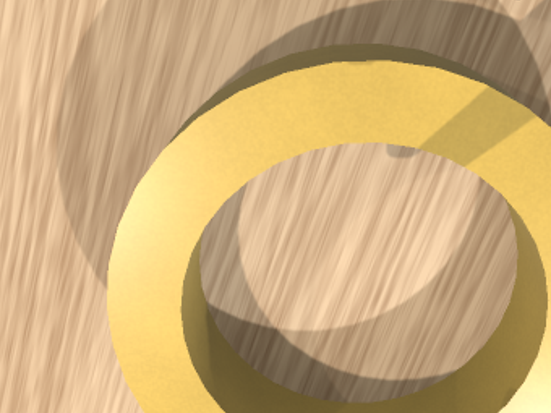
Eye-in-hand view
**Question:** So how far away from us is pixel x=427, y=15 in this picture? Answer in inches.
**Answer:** 5.8 in.

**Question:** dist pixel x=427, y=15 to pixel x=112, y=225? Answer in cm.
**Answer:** 8.6 cm.

